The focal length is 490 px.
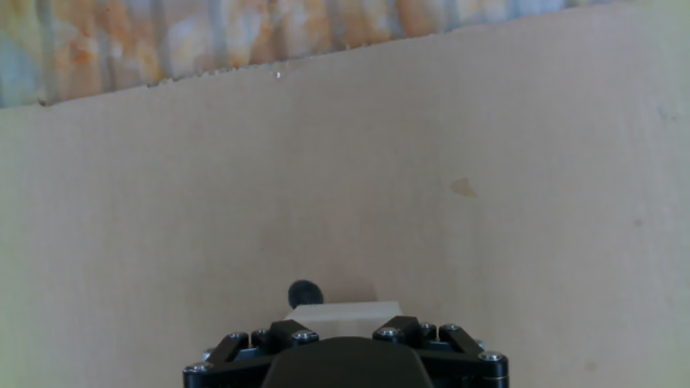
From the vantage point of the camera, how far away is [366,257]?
313 mm

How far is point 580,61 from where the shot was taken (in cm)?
32.1

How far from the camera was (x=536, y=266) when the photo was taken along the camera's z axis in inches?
12.16

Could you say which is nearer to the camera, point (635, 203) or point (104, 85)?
point (635, 203)

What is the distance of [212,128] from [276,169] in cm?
5.1

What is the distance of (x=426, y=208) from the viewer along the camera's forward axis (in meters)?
0.315

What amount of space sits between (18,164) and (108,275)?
0.325ft

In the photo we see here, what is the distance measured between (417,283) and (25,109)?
0.952 feet

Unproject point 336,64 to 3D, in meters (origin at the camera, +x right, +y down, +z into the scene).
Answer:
(-0.008, -0.092, 0.327)

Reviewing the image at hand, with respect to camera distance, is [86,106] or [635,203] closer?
[635,203]

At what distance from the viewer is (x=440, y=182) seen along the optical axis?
1.036ft

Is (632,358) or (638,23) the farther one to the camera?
(638,23)

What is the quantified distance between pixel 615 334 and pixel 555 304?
0.132ft

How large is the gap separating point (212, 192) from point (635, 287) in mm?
276

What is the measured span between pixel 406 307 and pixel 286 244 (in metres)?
0.087

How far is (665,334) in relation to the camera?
0.303 metres

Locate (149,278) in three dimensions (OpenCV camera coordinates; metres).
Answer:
(-0.129, 0.050, 0.316)

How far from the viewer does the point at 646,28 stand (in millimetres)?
322

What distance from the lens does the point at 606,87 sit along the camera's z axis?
0.318 meters

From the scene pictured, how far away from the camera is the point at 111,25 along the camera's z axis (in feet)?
1.120

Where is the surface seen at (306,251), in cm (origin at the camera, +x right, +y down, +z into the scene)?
(-2.8, 3.3, 31.5)
